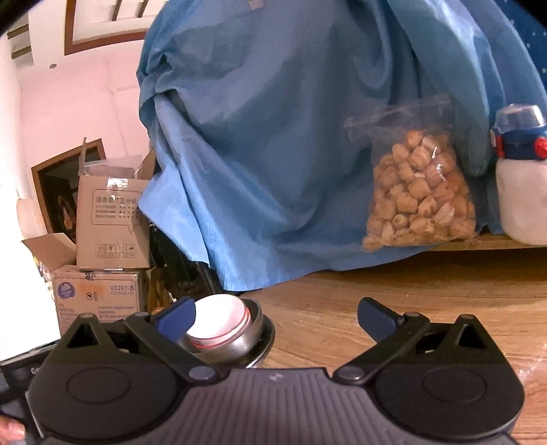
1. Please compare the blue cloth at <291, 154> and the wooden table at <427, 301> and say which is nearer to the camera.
wooden table
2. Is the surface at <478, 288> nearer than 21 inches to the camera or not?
yep
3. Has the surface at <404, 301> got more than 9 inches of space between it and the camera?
yep
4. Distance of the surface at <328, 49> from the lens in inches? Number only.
11.7
